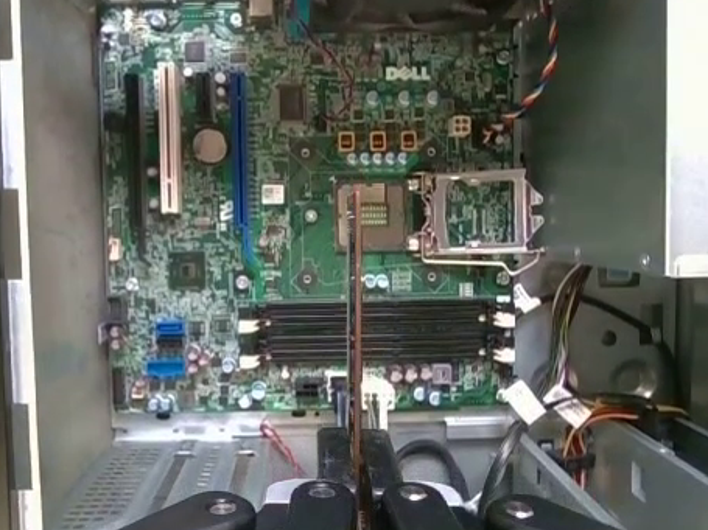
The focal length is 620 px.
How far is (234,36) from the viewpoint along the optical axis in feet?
1.170

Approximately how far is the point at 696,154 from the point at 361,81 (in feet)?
0.623

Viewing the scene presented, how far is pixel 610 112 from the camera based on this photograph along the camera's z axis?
27.5cm

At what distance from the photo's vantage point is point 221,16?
355 mm

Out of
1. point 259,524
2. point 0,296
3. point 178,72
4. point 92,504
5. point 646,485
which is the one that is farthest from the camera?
point 178,72

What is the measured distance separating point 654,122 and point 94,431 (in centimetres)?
31.9

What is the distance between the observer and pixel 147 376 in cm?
36.5

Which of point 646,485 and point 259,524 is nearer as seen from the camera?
point 259,524

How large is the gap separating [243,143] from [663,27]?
0.217m

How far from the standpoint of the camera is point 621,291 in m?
0.397

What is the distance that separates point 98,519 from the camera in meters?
0.275

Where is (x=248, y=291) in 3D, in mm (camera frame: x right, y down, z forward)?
(-64, 16, 368)

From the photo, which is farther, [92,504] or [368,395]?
[368,395]

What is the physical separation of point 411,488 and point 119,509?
0.215 meters

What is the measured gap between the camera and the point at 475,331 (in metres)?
0.376

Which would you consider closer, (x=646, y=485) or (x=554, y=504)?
(x=554, y=504)

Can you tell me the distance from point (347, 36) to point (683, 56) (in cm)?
19.0

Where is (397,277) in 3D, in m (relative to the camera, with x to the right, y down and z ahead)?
(0.026, 0.007, 0.374)

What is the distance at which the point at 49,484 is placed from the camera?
0.278m

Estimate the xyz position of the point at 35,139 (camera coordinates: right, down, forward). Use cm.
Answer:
(-14.7, -5.8, 27.3)

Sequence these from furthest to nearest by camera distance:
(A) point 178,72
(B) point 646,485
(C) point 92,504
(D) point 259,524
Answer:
(A) point 178,72, (B) point 646,485, (C) point 92,504, (D) point 259,524

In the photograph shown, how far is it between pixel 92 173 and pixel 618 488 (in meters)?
0.347

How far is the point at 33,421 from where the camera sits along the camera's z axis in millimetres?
216
